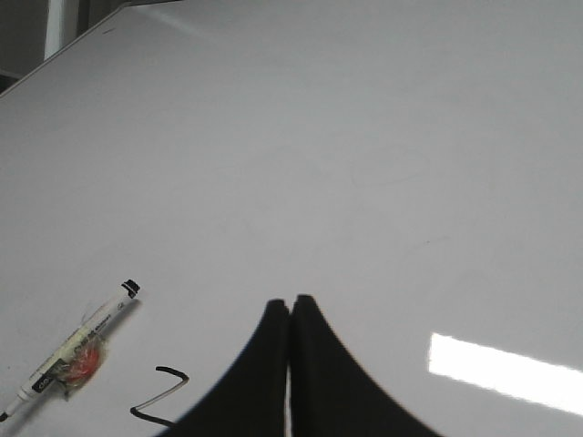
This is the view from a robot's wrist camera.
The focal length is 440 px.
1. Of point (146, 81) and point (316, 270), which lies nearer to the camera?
point (316, 270)
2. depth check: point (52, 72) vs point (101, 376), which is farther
point (52, 72)
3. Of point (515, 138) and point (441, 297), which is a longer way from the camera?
point (515, 138)
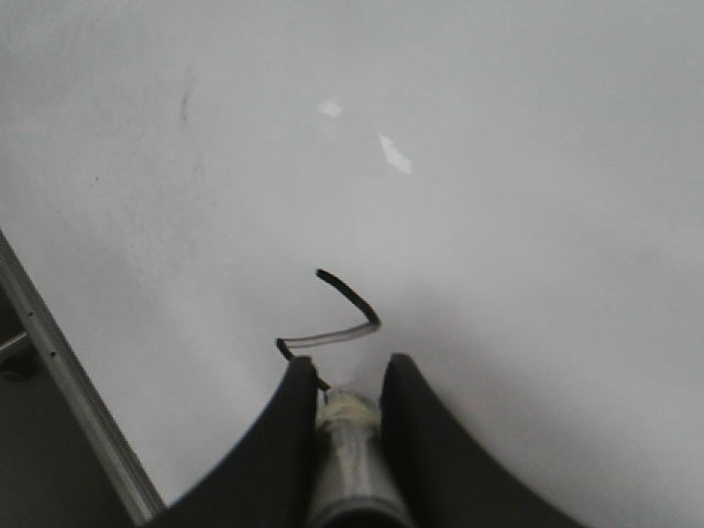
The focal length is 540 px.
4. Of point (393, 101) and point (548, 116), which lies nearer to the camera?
point (548, 116)
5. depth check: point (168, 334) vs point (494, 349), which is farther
point (168, 334)
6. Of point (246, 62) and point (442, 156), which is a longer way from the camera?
point (246, 62)
